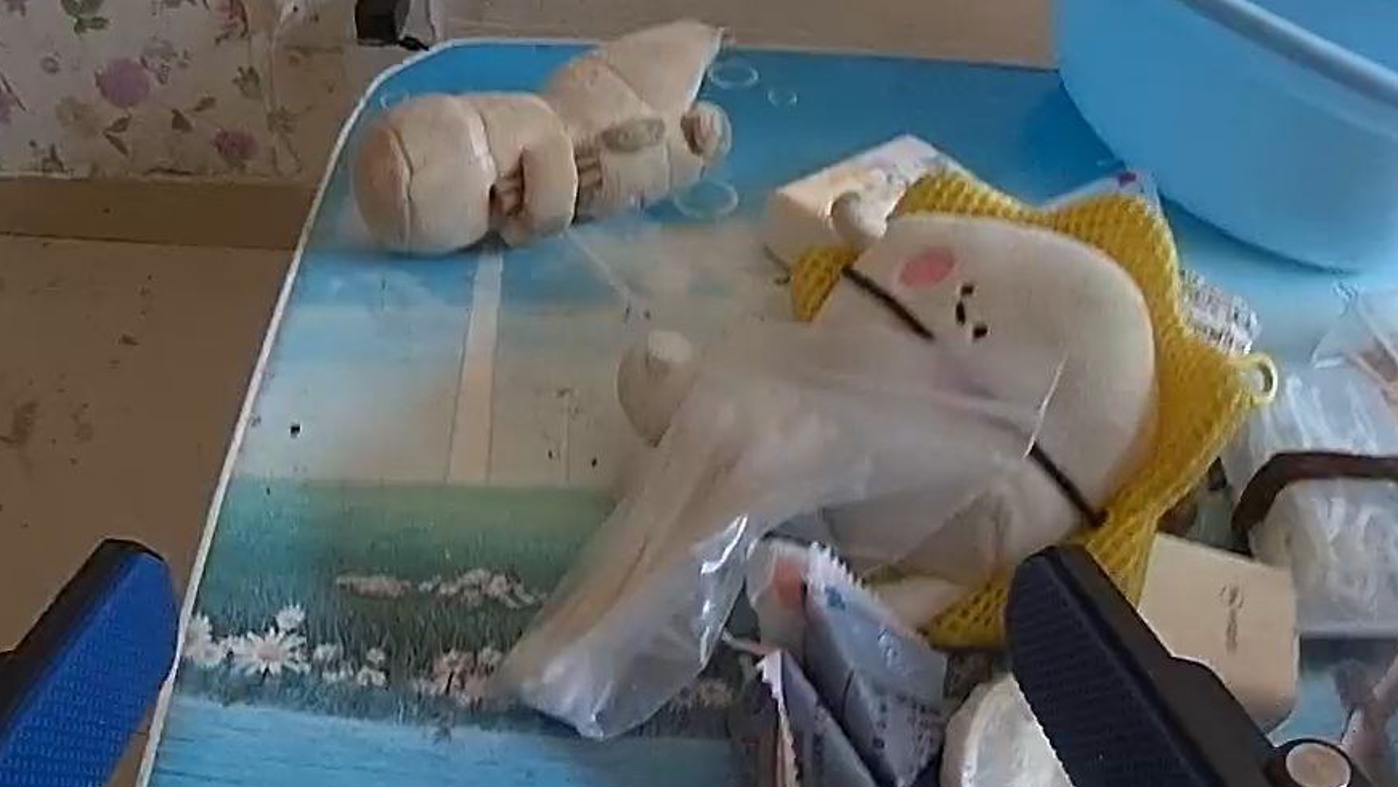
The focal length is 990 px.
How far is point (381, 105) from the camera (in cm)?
34.9
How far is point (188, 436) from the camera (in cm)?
91.1
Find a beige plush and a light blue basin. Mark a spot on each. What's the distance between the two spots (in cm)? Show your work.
Beige plush: at (613, 129), depth ≈ 27.0 cm
Light blue basin: at (1300, 77), depth ≈ 22.9 cm
Gap across the image ≈ 20.2 cm
Depth gap = 27.0 − 22.9 = 4.1 cm
Distance = √(gap across the image² + depth gap²) = √(20.2² + 4.1²) = 20.6 cm
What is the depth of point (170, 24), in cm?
92.7
